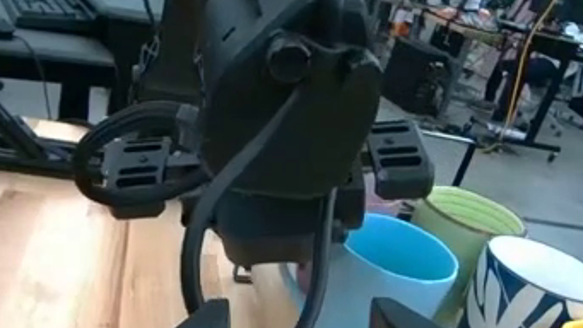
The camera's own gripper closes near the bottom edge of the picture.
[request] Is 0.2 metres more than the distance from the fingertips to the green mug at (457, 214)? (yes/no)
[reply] No
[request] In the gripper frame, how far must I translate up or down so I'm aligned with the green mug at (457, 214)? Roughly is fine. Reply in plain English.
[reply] You'd move 0.10 metres down.
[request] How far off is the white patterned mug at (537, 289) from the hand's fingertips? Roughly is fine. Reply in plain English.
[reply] Looks like 0.30 metres.
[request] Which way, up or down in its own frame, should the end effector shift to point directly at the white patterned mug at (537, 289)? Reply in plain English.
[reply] It's down.
